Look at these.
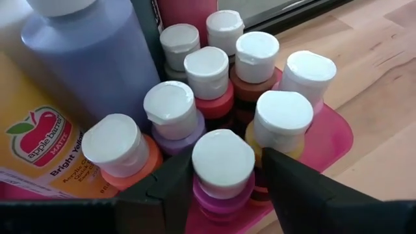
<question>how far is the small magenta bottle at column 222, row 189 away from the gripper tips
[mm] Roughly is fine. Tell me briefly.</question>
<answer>roughly 24 mm</answer>
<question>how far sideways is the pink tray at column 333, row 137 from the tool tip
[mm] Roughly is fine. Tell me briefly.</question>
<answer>It's 70 mm right.</answer>
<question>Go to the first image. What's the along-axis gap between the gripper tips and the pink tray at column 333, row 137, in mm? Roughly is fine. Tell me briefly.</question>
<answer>28 mm ahead.</answer>
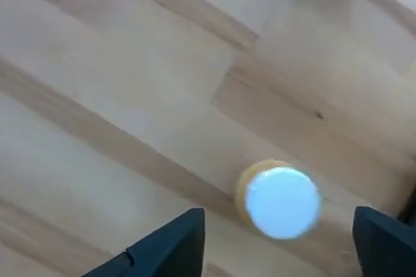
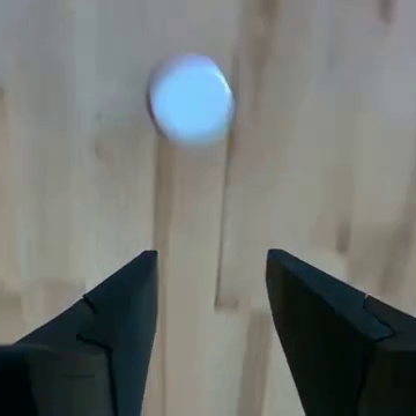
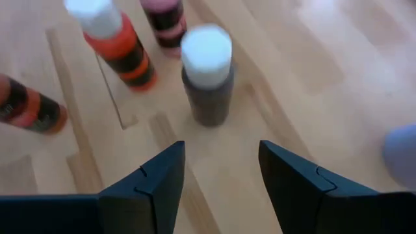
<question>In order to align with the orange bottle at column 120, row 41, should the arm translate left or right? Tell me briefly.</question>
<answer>Going by the photo, left.</answer>
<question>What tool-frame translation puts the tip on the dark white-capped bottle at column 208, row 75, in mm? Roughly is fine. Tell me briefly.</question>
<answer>10 mm left, 37 mm up and 12 mm forward.</answer>
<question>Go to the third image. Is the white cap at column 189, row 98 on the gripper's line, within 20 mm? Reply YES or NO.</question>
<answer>NO</answer>
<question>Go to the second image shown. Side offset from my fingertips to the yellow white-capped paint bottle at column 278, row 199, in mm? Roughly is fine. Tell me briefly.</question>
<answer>Best guess: 2 mm left.</answer>
